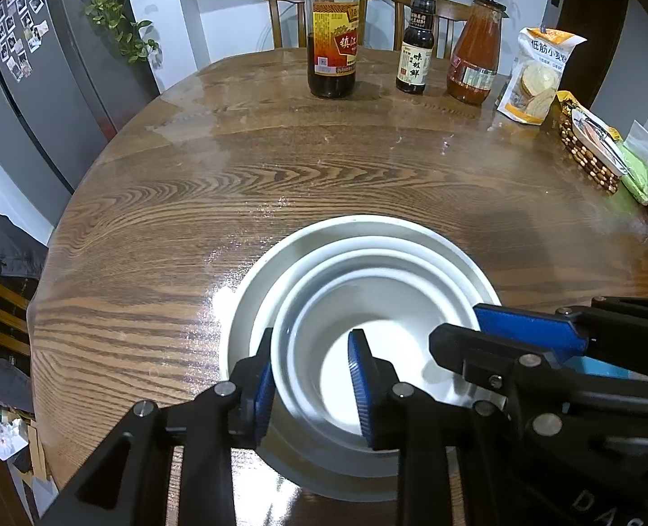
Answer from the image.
Operator: Estimate the real-world distance between the red sauce bottle at (473, 58) and the round wooden table at (317, 175). (Unit: centimetres) Say it as you would aloud.
Robot: thirty-one centimetres
Operator: Estimate the real-world distance between the large dark sauce bottle at (333, 40) and the small dark bottle at (415, 48). (Unit: centimetres) Say it as you would aloud.
Robot: twelve centimetres
Operator: Estimate the real-world distance between the wider white dish at (422, 265) and pixel (204, 168). (Unit: centimetres) Say it as you would aloud.
Robot: twenty-four centimetres
